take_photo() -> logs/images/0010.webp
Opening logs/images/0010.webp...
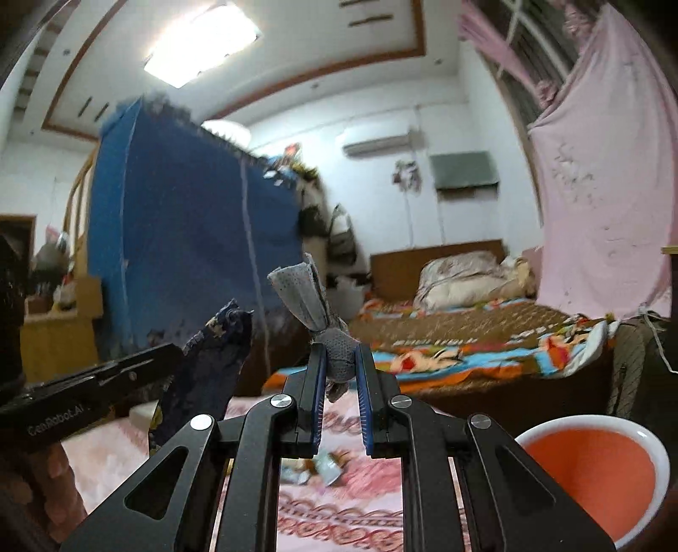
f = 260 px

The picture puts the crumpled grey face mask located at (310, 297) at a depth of 0.126 m.
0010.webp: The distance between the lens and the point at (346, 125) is 2.734 m.
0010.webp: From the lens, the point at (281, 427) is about 0.069 m away.
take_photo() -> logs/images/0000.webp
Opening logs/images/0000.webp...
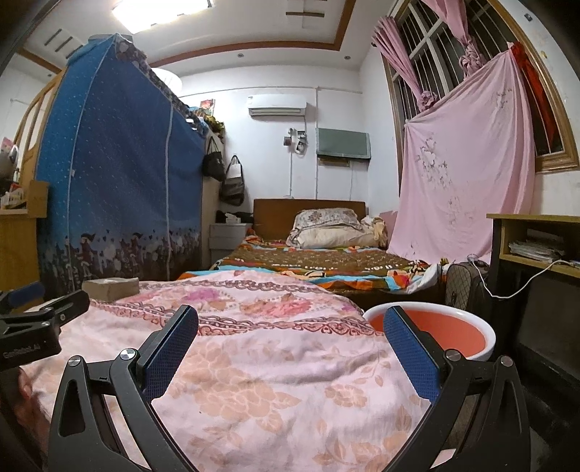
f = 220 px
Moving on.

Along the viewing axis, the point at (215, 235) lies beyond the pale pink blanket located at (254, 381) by 2.198 m.
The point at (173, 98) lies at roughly 1.236 m from the camera.
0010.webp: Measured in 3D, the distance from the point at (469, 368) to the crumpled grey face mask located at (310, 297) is 0.698 m.
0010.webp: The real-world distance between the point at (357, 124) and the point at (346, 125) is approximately 0.137 m.
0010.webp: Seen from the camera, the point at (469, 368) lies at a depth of 0.651 m.
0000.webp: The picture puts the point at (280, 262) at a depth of 1.429 m.
